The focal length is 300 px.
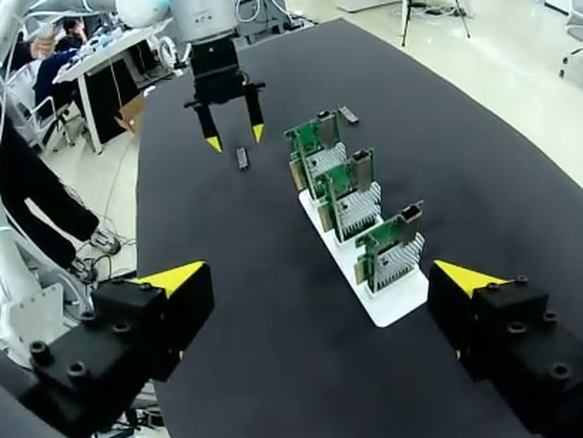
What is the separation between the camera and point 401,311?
0.318 m

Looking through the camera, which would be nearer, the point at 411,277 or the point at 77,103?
the point at 411,277

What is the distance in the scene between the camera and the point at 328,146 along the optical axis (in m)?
0.339

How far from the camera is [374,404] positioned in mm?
271

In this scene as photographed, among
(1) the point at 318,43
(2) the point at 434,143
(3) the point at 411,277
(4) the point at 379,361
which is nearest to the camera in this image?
(4) the point at 379,361

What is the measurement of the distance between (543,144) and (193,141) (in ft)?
5.586

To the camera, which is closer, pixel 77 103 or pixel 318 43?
pixel 318 43

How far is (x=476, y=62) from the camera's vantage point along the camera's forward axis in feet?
5.617

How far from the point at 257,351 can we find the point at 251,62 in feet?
2.363

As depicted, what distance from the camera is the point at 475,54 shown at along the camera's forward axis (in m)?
1.759

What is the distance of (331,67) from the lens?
2.097 feet

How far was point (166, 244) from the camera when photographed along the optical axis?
1.506 ft

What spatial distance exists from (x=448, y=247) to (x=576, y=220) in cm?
21.7

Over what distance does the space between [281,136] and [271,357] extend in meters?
0.378

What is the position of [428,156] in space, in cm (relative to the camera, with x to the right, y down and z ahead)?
(21.3, -9.3, 42.8)

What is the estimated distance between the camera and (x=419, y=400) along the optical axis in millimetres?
259

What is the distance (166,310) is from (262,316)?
0.950ft

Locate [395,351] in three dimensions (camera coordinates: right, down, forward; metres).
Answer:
(0.108, 0.152, 0.297)

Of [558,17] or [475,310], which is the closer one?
[475,310]

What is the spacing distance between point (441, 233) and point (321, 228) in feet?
0.522

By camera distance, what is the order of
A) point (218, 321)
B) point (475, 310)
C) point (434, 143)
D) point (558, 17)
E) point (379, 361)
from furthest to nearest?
point (558, 17)
point (434, 143)
point (218, 321)
point (379, 361)
point (475, 310)

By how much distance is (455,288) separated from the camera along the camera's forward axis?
0.090 m

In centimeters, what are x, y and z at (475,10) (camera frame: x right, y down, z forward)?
(199.2, -221.3, 224.2)
